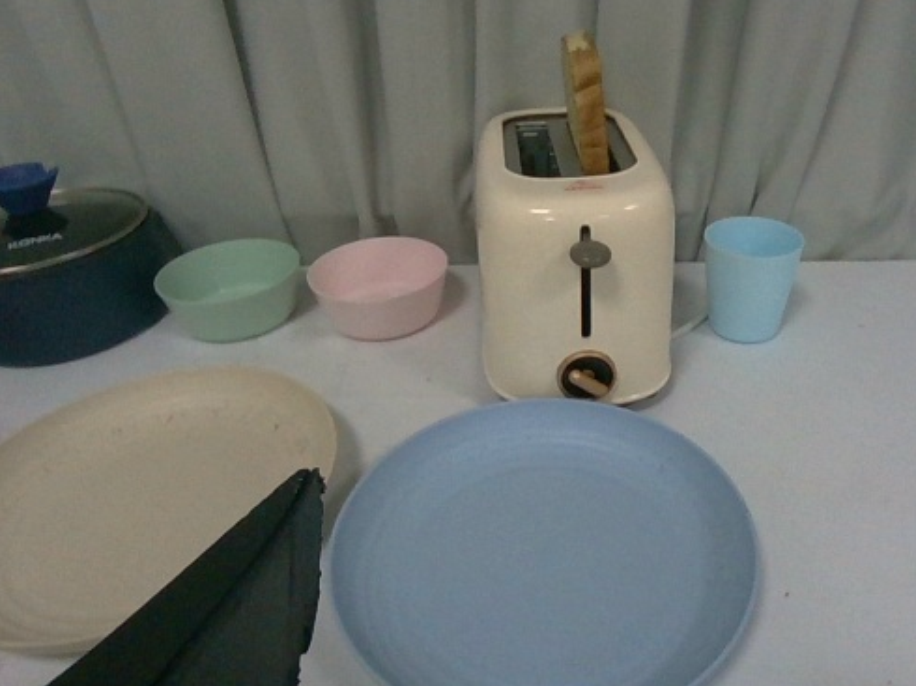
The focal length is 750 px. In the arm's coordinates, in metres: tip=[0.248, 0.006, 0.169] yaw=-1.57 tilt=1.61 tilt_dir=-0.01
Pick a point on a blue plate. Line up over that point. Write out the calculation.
Blue plate: at (544, 563)
Going straight down, the gripper lands: below the image
Error right in the image ≈ -0.010 m
Error up in the image ≈ 0.217 m
Image right, in the arm's axes = (cos(yaw), sin(yaw)) = (cos(-1.57), sin(-1.57)) = (0.001, -1.000)
Image up, in the arm's axes = (-sin(yaw), cos(yaw)) = (1.000, 0.001)
Move = error right × image right + error up × image up = -0.010 × (0.001, -1.000) + 0.217 × (1.000, 0.001) = (0.217, 0.010) m
Goal = tip + move = (0.248, 0.006) + (0.217, 0.010) = (0.465, 0.016) m
Length of the move = √(0.217² + 0.010²) = 0.217 m
Lined up before moving (within 0.02 m)? 0.217 ≥ 0.02, so no
